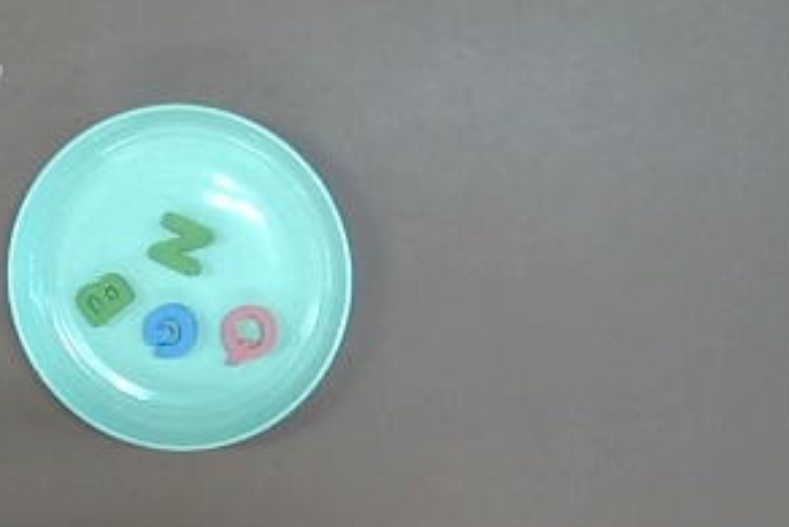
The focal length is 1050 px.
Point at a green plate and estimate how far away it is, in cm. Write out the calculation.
Pixel: (176, 255)
Edge pixels: (179, 106), (179, 449)
Apparent span = 449 - 106 = 343 px
Physical span ≈ 19.8 cm
Distance from the camera = focal length × physical span / apparent span = 1050 × 19.8 / 343 = 60.6 cm
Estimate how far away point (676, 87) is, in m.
0.60
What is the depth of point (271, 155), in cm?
60.0
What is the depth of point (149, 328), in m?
0.63
